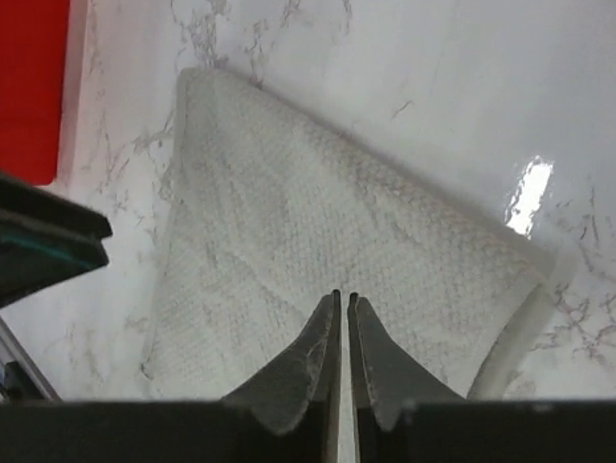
Pixel <101, 342> lies at roughly 18 in from the camera.
Of the two, pixel <456, 349> and pixel <265, 84>, the one nearest the camera is pixel <456, 349>.
Pixel <423, 342> is at a depth of 9 in.
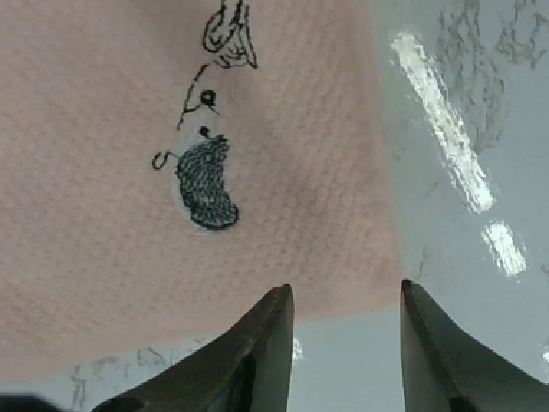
Pixel <256, 114> lies at roughly 8 in from the camera.
Pixel <52, 49> is at a depth of 8 in.
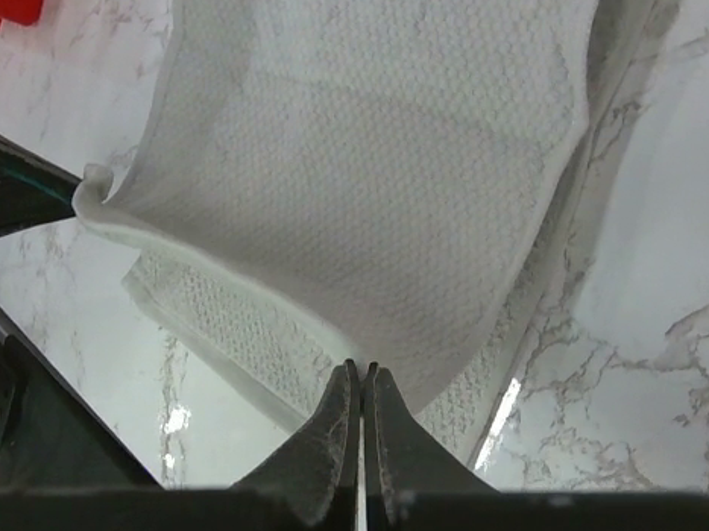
Pixel <559, 188> lies at roughly 8 in from the camera.
Pixel <167, 260> is at a depth of 13 in.
